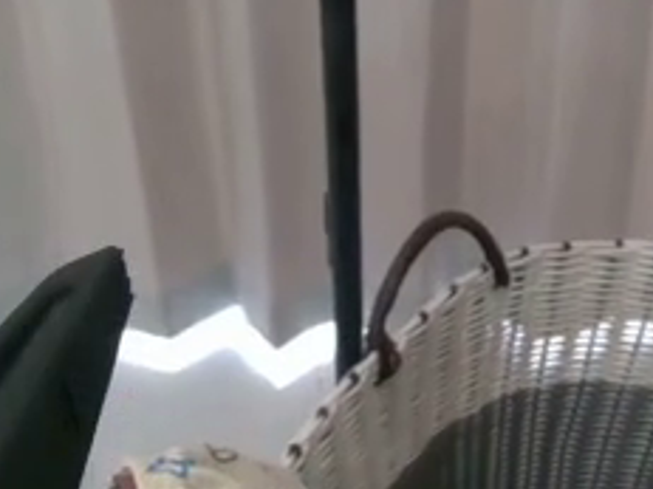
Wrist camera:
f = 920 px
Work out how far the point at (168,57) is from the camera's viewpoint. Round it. The camera is 127 centimetres from the point at (168,57).
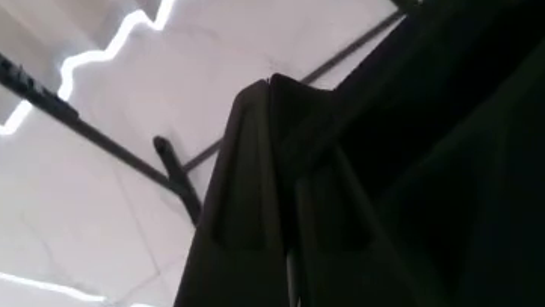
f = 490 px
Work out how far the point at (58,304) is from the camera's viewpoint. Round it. The camera is 122 centimetres from the point at (58,304).
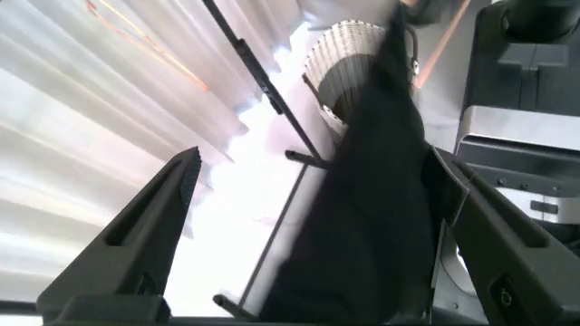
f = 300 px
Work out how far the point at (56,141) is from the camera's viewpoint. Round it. The camera is 97 centimetres from the point at (56,141).
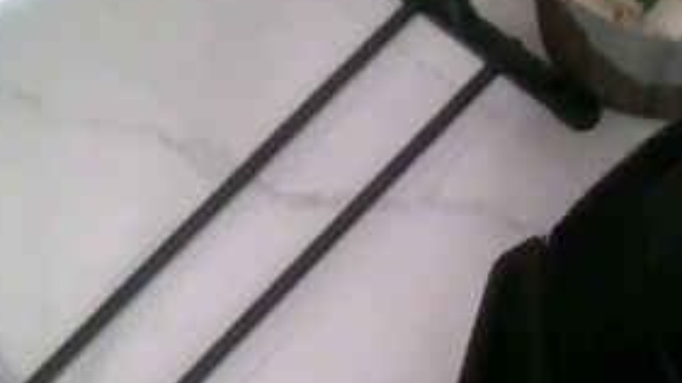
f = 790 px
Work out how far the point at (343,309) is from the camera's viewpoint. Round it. The camera is 90 centimetres from the point at (343,309).
